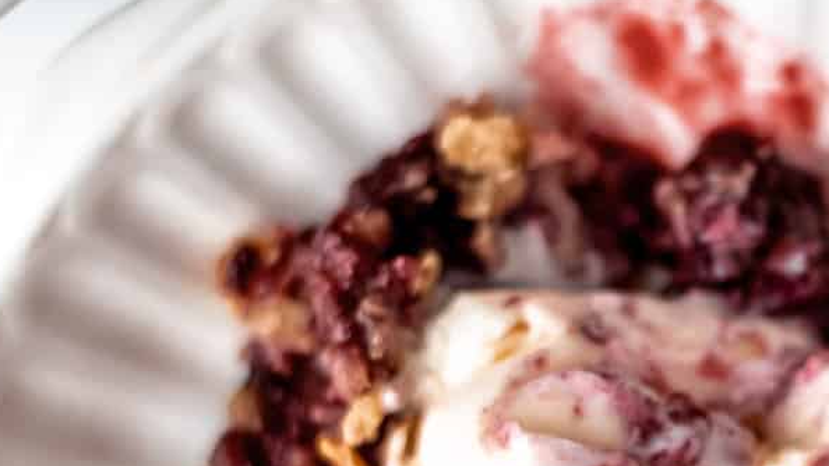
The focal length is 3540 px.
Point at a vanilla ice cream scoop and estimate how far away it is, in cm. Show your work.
Pixel: (595, 429)
Edges: (413, 454), (796, 369)
Span in the image = sqrt((796 - 413)**2 + (454 - 369)**2) = 392 px
Physical span ~ 3.9 cm
Depth = focal length * physical span / span in the image = 3540 * 3.9 / 392 = 35.2 cm
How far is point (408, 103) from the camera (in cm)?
37.0
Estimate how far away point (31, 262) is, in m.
0.360
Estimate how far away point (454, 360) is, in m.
0.360
